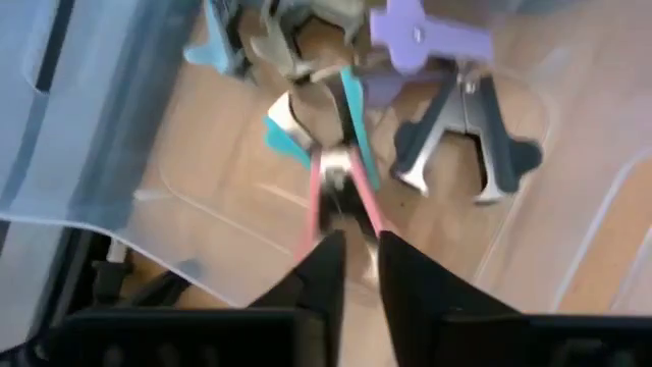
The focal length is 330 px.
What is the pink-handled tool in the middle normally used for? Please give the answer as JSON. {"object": "staple remover", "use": "pulling staples out of paper"}
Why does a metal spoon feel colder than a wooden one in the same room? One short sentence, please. Metal conducts heat away from your hand faster than wood does.
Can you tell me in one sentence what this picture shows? Several staple removers in different colours lie in a clear container, with the dark fingers of a gripper reaching in from the bottom of the view.
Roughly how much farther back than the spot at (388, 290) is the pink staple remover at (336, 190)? By about 1.8 in.
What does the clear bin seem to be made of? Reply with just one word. Plastic
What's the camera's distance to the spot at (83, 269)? Close to 6.7 in.
